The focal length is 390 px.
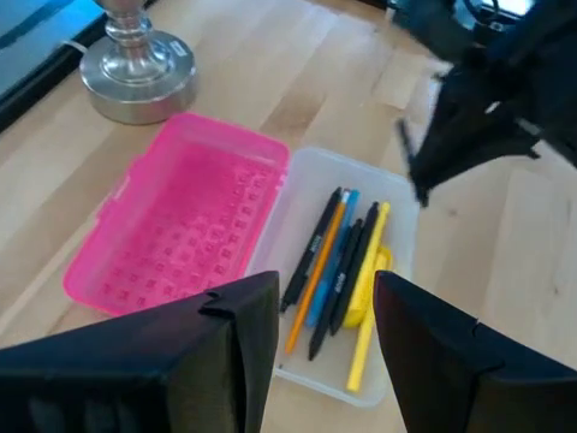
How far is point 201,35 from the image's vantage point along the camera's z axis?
532 mm

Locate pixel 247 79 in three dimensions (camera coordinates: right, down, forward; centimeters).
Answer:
(-5.3, -17.4, 49.6)

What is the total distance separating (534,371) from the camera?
5.8cm

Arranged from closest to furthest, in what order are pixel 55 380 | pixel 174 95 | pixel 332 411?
pixel 55 380, pixel 332 411, pixel 174 95

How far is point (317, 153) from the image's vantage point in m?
0.45

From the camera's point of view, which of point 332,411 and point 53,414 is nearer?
point 53,414

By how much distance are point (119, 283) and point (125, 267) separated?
0.050 ft

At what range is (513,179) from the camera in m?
0.46

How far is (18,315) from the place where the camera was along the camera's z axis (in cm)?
31.7

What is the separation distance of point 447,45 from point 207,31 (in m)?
0.40

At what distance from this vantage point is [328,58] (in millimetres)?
536

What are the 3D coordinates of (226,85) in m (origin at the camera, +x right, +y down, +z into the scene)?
(-0.078, -0.163, 0.486)

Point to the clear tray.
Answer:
(289, 236)

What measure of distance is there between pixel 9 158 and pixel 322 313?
358mm

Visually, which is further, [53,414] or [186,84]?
[186,84]

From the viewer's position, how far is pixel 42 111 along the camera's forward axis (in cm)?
43.2

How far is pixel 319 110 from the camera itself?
48.3 cm

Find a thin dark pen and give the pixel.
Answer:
(409, 150)

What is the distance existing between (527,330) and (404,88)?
326mm
